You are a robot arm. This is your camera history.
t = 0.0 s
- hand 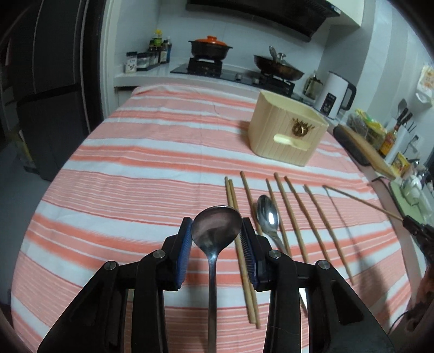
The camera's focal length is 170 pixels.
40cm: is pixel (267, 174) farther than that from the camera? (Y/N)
N
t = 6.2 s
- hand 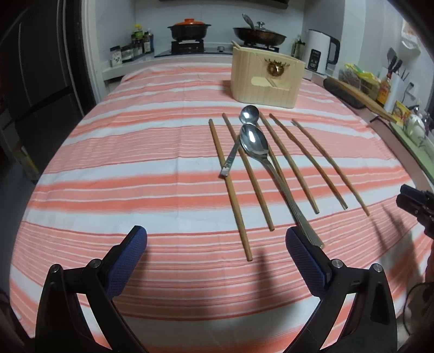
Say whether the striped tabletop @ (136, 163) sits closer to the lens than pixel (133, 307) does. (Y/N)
N
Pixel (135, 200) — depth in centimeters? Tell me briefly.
About 17.4cm.
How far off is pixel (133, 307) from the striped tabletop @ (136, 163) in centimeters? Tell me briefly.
Just about 17.8cm.
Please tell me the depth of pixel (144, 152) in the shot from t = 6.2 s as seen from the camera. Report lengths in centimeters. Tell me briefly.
Depth: 22.7cm.
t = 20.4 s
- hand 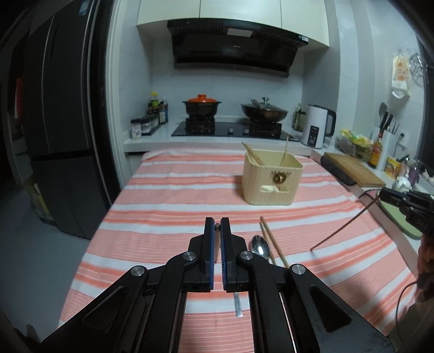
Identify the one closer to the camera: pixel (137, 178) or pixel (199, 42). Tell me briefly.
Closer: pixel (137, 178)
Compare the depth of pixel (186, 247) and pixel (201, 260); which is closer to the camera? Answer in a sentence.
Pixel (201, 260) is closer to the camera.
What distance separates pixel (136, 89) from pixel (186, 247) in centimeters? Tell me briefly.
Estimated: 95.9cm.
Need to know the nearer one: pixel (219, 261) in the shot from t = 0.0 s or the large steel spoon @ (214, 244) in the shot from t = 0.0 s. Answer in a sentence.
It's the large steel spoon @ (214, 244) in the shot from t = 0.0 s.
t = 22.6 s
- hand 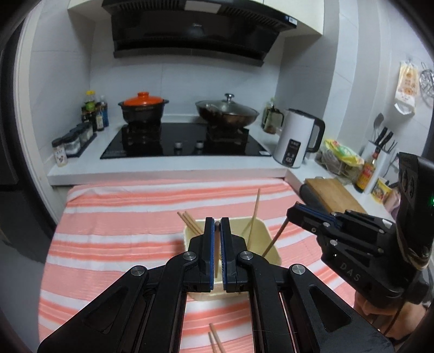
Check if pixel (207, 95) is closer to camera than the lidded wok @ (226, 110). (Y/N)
N
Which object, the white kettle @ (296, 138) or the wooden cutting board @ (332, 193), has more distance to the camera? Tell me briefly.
The white kettle.
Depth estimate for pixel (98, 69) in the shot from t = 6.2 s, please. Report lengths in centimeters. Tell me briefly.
Looks like 50.0cm.
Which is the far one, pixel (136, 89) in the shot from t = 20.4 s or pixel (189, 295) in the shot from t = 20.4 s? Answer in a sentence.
That would be pixel (136, 89) in the shot from t = 20.4 s.
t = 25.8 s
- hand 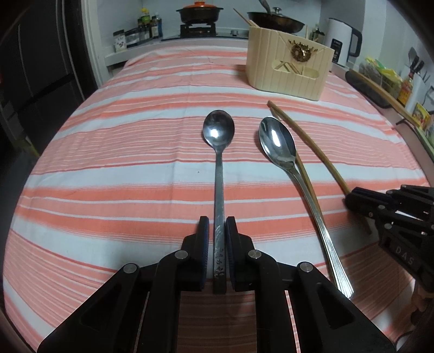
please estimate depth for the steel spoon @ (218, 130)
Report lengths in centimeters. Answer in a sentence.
It's 17.2cm away.
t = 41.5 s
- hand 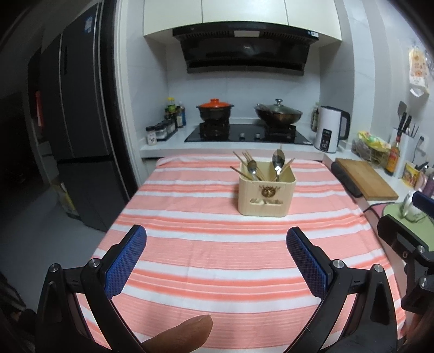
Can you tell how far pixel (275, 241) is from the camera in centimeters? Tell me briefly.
Maybe 40.0cm.
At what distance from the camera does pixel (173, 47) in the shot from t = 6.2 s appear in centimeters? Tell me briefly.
68.7cm.
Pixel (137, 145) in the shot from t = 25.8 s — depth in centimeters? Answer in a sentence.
That's 17.8cm.
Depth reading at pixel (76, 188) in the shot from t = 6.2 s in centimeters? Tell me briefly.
17.7cm or so.
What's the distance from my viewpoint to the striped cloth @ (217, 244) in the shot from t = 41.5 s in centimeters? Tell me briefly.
Approximately 40.7cm.
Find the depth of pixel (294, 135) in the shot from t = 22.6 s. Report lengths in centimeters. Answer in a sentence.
I'd say 61.7cm.
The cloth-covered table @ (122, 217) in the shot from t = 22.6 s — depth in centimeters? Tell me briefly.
About 41.8cm.
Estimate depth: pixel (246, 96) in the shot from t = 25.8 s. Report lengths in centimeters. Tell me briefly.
25.6cm, roughly.
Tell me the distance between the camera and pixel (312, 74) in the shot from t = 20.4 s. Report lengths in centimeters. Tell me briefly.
About 97.5cm from the camera.
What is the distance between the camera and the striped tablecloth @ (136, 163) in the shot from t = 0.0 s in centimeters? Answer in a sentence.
It's 27.8cm away.
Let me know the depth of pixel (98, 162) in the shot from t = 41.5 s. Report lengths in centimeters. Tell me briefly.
About 89.1cm from the camera.
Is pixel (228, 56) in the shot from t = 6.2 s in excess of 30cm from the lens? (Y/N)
Y
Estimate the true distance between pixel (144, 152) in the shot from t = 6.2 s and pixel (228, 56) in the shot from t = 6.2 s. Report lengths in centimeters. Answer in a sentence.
It comes to 64.5cm.
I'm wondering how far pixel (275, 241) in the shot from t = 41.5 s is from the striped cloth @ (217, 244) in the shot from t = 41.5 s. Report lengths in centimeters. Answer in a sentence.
The distance is about 15.3cm.
